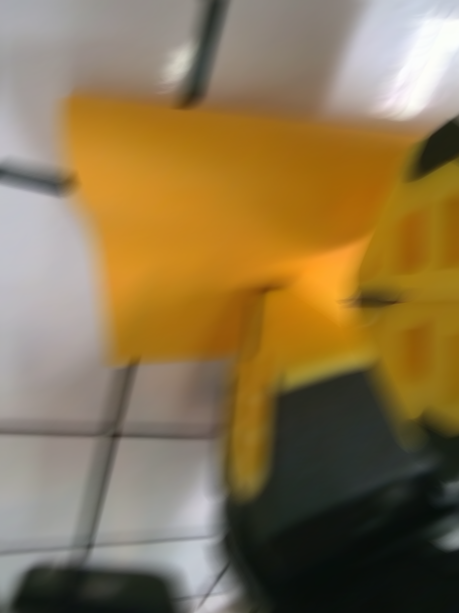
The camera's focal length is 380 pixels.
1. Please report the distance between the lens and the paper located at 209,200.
10.1 centimeters.
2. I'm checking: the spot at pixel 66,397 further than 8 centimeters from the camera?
Yes.
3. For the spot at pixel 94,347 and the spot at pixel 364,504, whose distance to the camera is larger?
The spot at pixel 94,347.
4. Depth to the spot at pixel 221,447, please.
13.7 centimeters.
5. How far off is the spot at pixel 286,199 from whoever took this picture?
10.5 centimeters.
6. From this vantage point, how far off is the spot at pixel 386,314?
7.2 centimeters.
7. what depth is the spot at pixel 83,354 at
13.0 centimeters.
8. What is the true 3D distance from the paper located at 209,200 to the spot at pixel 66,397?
9.2 centimeters.
